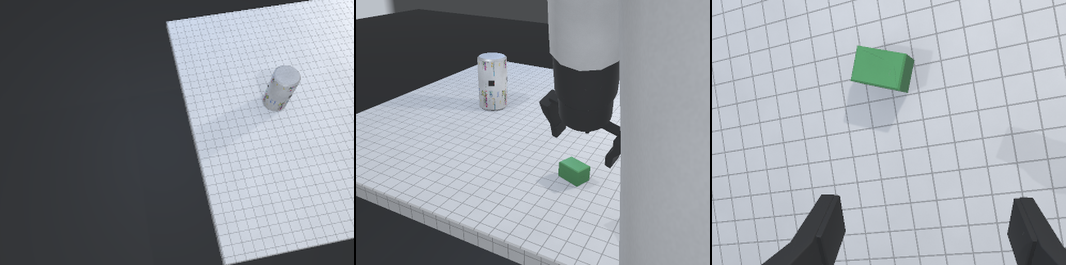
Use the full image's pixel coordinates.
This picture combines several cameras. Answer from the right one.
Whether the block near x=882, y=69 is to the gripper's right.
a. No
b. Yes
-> a.
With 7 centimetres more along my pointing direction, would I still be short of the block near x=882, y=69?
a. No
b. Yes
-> b.
